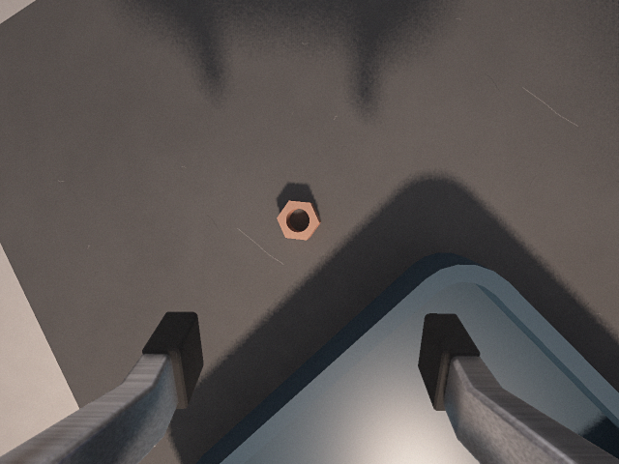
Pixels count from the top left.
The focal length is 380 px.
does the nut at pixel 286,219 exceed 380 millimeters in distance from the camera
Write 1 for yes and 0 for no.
0
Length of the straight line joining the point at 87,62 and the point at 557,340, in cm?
27.3
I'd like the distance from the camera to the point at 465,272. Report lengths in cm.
15.4
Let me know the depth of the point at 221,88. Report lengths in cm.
20.4
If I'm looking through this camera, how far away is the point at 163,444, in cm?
22.3
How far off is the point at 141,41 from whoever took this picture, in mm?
208
